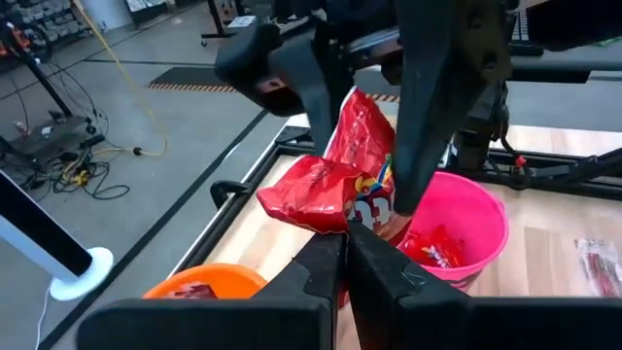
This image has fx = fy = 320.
**Question:** does the red square candy packet at column 326, row 180 sit closer to the lens than point column 118, row 108 does
(Y/N)
**Answer:** Y

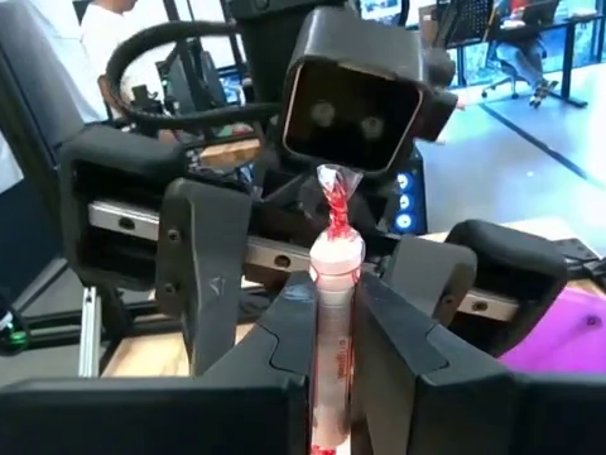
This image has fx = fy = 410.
**Question:** does point column 320, row 321 sit closer to the lens than point column 448, row 138 does
(Y/N)
**Answer:** Y

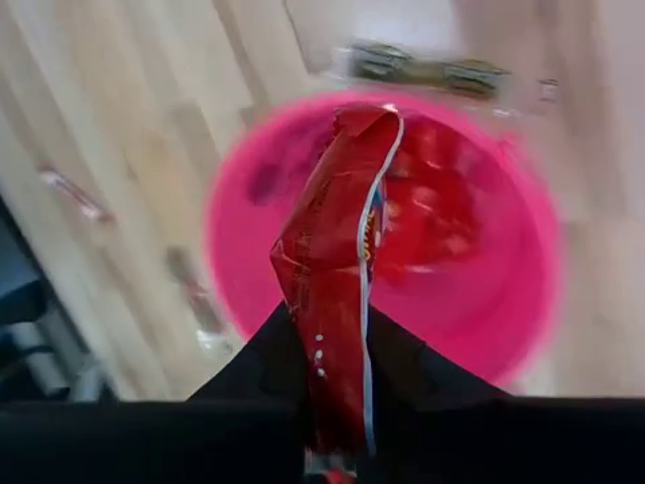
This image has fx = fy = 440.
**Question:** does point column 524, row 300 sit closer to the lens than the pink bucket at column 262, row 175 does
(Y/N)
**Answer:** Y

